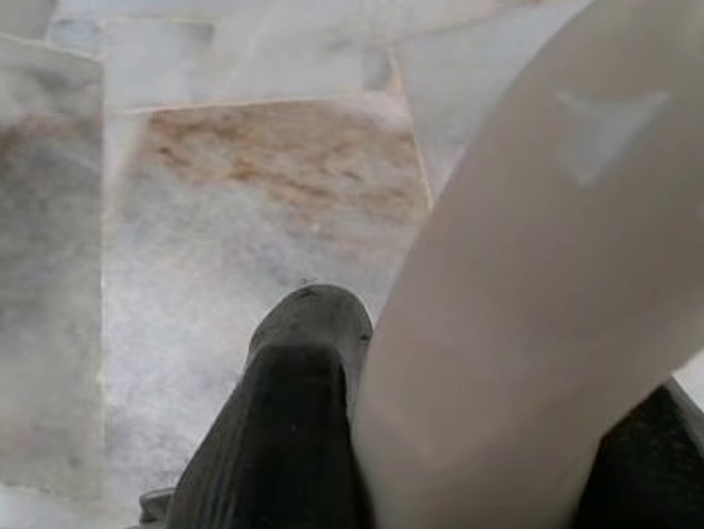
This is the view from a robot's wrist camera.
depth of pixel (119,397)
0.647 m
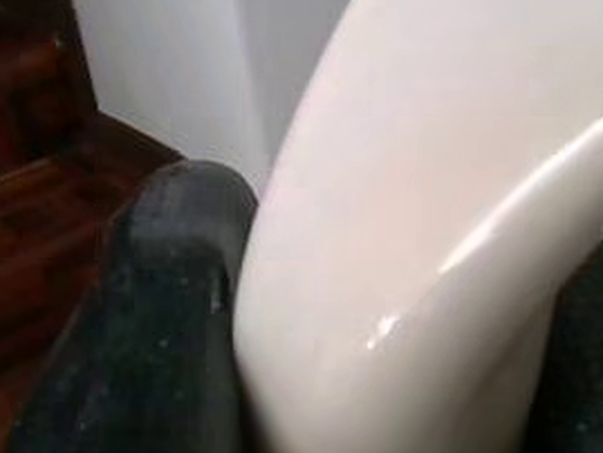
depth of pixel (234,124)
0.913 m
